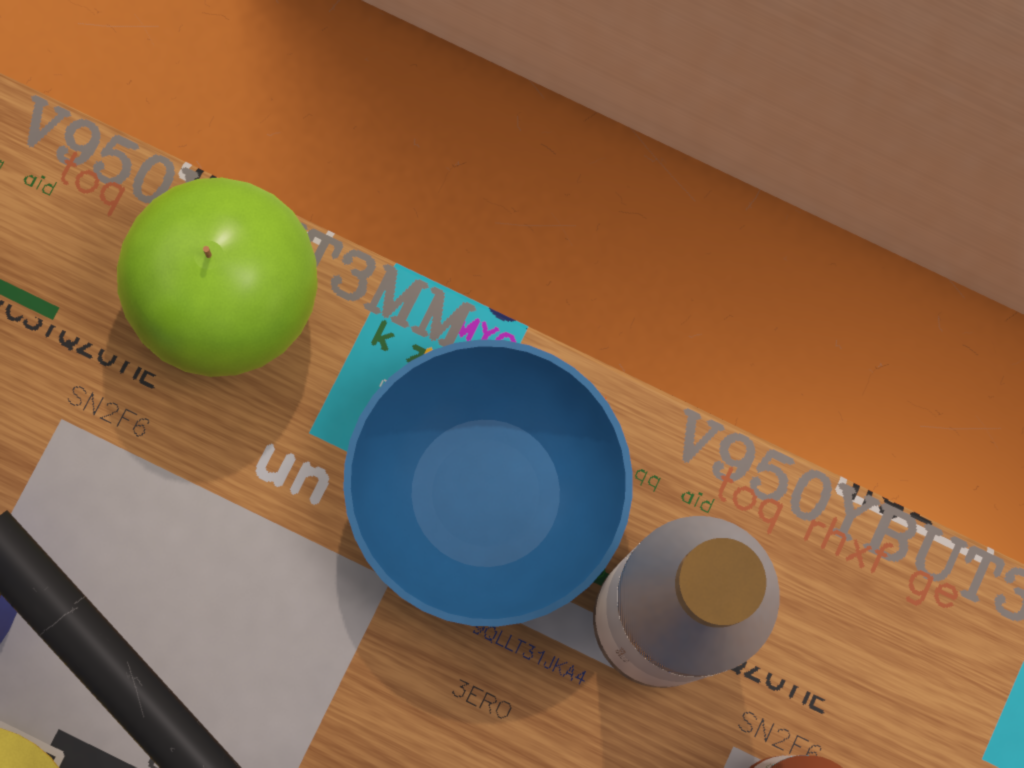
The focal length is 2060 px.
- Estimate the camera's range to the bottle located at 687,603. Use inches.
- 27.7 inches
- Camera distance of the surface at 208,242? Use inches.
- 32.8 inches
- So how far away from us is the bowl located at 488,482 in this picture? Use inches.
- 35.2 inches
